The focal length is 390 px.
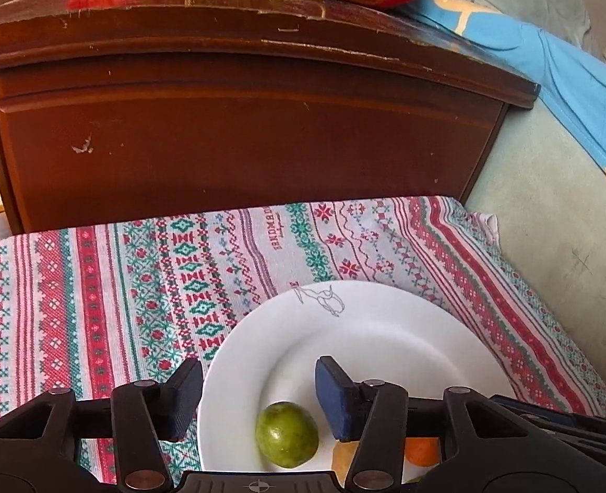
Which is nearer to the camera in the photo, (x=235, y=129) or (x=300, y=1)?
(x=235, y=129)

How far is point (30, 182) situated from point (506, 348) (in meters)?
0.382

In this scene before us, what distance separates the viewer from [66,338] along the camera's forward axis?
0.197 m

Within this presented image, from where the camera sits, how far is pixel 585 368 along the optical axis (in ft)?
0.858

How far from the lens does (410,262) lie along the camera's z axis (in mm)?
321

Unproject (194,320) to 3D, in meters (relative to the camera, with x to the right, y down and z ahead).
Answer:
(-0.066, 0.045, 0.228)

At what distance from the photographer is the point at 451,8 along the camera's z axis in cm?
40.6

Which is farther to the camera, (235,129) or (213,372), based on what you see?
(235,129)

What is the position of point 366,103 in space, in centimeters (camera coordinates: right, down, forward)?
(5.0, -11.0, 28.4)

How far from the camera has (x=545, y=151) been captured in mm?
325

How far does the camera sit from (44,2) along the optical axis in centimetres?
20.2

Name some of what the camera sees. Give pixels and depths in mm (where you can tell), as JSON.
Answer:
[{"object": "yellow-brown fruit", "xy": [344, 459]}, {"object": "white plate", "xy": [364, 329], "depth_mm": 250}, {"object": "orange fruit", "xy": [422, 451]}, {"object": "green fruit", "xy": [287, 434], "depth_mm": 168}, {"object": "dark wooden cabinet", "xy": [234, 120], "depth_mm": 259}]

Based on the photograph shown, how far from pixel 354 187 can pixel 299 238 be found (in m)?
0.077

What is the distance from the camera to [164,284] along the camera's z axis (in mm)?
244

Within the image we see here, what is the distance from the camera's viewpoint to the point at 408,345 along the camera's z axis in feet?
0.823

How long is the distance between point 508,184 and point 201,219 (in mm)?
314

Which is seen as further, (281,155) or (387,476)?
(281,155)
